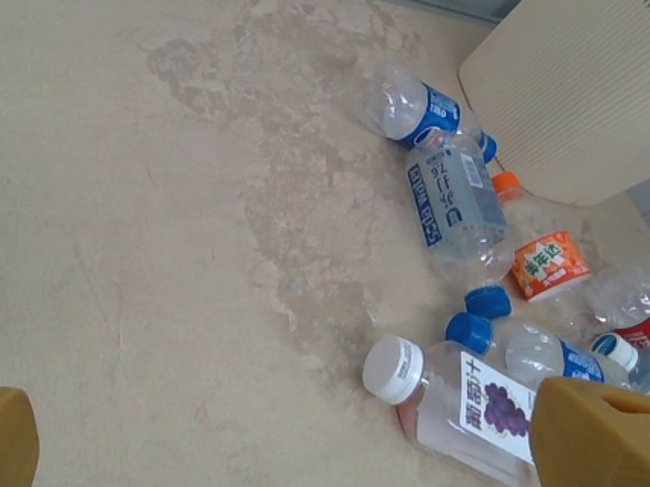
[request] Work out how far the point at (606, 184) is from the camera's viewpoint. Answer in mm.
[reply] The camera is 657 mm from the point at (606, 184).
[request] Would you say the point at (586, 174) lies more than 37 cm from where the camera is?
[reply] yep
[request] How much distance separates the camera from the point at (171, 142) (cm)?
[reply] Roughly 40.0 cm from the viewpoint.
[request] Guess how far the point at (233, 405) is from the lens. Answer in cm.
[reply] It's 33.9 cm away.
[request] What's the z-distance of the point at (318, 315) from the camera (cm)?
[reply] Approximately 40.7 cm.
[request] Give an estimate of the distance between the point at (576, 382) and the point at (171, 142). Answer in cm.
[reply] Close to 35.2 cm.
